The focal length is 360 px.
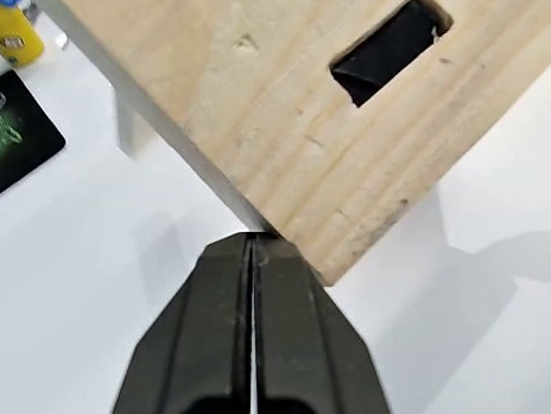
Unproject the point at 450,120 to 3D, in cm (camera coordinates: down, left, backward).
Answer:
(-2.4, -4.9, -10.6)

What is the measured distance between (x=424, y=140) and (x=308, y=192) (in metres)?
0.036

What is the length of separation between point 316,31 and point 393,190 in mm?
46

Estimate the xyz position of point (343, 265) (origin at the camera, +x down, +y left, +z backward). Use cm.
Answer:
(1.7, -1.9, -10.2)

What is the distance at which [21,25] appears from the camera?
1.809 feet

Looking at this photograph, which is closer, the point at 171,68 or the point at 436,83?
the point at 171,68

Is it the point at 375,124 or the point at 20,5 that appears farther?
the point at 20,5

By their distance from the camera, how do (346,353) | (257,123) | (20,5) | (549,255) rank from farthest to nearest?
(20,5) → (549,255) → (257,123) → (346,353)

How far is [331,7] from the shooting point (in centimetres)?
9.1

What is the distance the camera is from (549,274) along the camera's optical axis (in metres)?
0.277

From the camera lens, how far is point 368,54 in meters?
0.095

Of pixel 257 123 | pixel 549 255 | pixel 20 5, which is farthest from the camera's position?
pixel 20 5

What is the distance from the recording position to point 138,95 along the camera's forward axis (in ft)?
0.279

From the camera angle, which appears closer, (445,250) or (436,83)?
(436,83)

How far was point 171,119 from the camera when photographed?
8.3 cm

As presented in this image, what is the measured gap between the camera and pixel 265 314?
6.5 centimetres

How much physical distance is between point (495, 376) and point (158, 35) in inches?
11.12

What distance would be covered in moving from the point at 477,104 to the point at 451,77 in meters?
0.014

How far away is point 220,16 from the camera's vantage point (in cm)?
8.3

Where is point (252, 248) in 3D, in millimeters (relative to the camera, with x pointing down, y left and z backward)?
(10, 6, -88)

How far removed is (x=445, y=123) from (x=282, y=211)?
0.053m

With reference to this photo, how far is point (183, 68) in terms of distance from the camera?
0.082 metres
